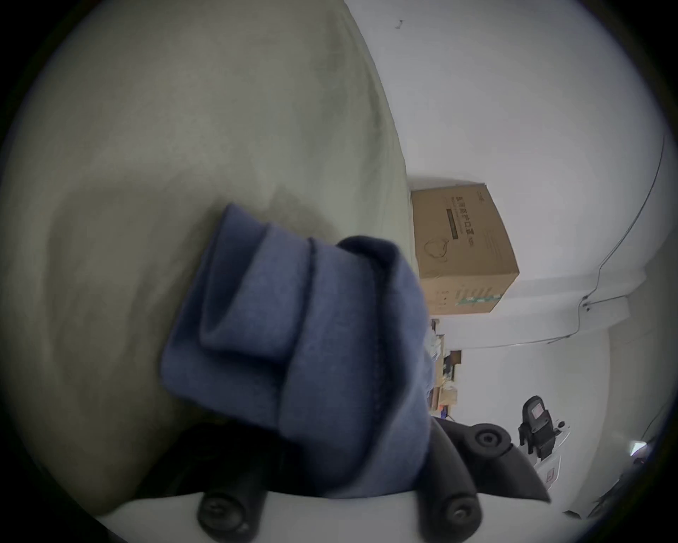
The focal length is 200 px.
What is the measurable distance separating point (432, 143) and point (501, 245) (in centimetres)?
59.4

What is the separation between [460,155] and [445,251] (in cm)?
51.5

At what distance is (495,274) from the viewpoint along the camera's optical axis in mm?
694

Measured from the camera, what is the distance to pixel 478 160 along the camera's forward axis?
77.3cm

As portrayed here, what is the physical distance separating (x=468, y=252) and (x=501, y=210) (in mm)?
572

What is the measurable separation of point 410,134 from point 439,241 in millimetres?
548

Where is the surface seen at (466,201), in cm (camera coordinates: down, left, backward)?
(-40.3, -72.5, -95.2)

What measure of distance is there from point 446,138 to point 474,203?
1.306ft

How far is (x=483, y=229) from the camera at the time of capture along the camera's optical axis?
82.9 cm

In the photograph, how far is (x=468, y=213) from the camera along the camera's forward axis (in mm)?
915

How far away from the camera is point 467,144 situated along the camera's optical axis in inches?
28.23

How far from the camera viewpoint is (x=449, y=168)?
2.888 ft

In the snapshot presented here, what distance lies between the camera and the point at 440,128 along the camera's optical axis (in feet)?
2.295

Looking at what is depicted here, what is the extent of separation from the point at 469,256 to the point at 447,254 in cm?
11.0

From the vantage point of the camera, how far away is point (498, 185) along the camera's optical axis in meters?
0.850

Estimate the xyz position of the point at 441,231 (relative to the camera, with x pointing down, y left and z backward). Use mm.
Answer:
(-214, -531, -940)

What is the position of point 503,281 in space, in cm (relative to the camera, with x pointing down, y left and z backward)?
(4.1, -70.1, -67.2)

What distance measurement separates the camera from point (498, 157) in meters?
0.707
